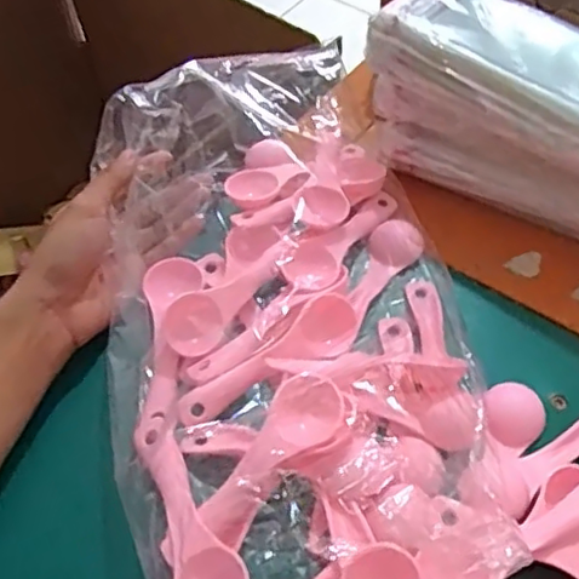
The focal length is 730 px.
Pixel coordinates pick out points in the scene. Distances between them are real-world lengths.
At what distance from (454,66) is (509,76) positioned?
3.6cm

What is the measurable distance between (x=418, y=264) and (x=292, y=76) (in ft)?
0.519

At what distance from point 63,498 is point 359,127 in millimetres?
333

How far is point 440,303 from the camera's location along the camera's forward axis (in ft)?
1.532

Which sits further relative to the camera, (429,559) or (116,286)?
(116,286)

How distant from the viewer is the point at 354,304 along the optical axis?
455 mm

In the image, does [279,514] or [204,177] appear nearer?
[279,514]

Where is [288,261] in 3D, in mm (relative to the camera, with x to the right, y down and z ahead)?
(0, -18, 448)

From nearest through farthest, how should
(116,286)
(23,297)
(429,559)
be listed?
(429,559), (23,297), (116,286)

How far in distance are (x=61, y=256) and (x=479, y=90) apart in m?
0.264

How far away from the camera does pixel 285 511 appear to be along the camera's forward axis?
0.376 m

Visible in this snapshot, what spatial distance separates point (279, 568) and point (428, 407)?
0.112 meters

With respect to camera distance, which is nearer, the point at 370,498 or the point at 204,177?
the point at 370,498

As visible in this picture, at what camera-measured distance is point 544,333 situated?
1.496 ft

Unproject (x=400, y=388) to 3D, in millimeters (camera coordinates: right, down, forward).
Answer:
(61, 54, 403)

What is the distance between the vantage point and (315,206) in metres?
0.471

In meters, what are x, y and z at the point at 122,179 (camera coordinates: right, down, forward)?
(-0.100, -0.067, 0.450)

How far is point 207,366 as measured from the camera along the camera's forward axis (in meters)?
0.427

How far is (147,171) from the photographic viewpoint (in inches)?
19.44

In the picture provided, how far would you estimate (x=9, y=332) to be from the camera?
40.1 centimetres

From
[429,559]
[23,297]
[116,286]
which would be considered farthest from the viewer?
[116,286]

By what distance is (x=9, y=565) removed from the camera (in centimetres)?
37.6

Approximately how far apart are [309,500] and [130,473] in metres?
0.092
